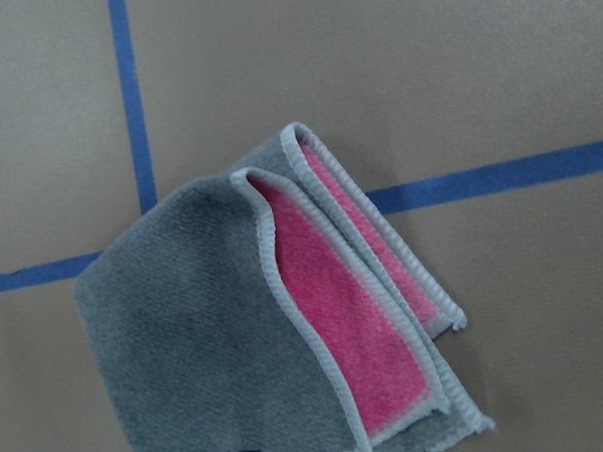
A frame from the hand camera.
closer: point (307, 274) or point (1, 369) ... Point (307, 274).
point (7, 351) camera range ... 25 cm.
point (251, 116) or point (483, 126) in front ... Point (483, 126).
camera-nearest of point (39, 35) and point (214, 387) ... Point (214, 387).
